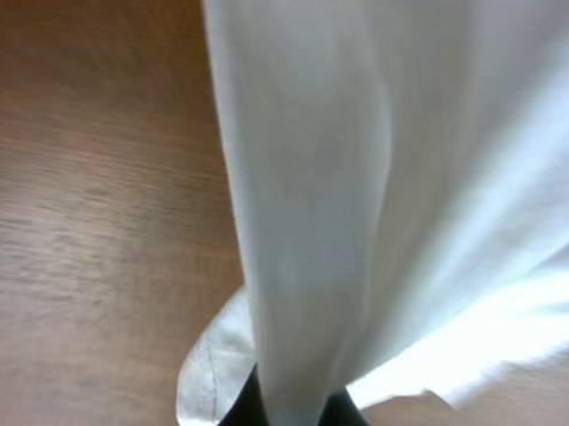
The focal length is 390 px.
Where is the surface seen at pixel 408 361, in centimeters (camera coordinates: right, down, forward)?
(5.2, 6.3, 16.0)

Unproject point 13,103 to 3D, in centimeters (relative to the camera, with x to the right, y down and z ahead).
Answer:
(-9.4, -3.8, 13.6)

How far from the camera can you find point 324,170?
137 millimetres

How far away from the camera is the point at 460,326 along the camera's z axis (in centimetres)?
15.0

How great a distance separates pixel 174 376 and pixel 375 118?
0.468 ft

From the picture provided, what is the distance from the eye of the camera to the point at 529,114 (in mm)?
121

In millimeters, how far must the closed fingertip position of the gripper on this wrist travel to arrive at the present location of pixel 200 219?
67

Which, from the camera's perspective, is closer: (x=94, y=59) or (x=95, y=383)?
(x=94, y=59)

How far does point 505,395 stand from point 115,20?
0.675 ft

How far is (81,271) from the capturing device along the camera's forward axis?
161 millimetres

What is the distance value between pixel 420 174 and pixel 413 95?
0.027 meters

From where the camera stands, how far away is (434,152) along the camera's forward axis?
0.422ft

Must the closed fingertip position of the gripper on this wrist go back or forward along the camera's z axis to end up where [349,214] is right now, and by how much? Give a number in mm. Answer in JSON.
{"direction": "forward", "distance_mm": 46}

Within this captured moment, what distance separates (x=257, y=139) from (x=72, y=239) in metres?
0.086

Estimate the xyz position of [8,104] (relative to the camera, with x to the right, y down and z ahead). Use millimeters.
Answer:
(-96, -38, 136)

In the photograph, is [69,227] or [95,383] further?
[95,383]

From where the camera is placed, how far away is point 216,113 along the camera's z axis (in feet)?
0.421

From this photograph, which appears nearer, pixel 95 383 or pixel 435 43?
pixel 435 43

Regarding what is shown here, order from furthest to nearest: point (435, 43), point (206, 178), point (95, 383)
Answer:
point (95, 383) → point (206, 178) → point (435, 43)

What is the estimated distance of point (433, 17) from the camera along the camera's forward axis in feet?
0.372

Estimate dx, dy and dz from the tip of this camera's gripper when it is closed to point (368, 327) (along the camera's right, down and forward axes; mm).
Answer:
(31, 12, 59)

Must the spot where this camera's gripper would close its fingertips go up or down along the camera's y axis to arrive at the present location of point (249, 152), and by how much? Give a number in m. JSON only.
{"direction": "up", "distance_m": 0.055}

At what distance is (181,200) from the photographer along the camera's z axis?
0.467 ft

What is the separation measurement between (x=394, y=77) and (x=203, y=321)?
120 millimetres

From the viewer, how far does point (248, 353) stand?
0.166 m

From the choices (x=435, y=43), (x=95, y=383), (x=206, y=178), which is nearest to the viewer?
(x=435, y=43)
